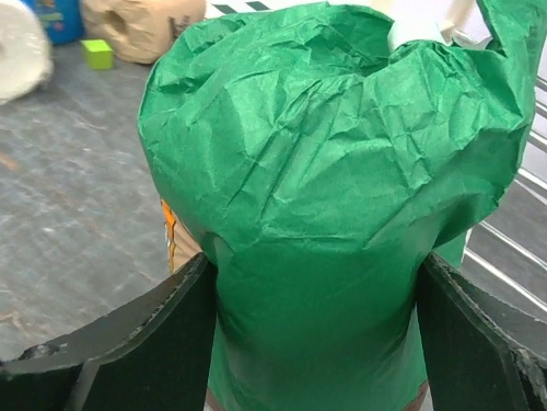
true distance pixel (219,320) to pixel (275,125):
6.1 centimeters
true distance pixel (206,345) to pixel (108,47):
53.0 centimeters
true distance pixel (365,91) to pixel (24,263):
36.0 centimeters
pixel (219,320) depth value:
12.9 centimeters
camera depth of pixel (24,263):
37.7 centimeters
distance from camera to pixel (365,91):
8.9 centimeters
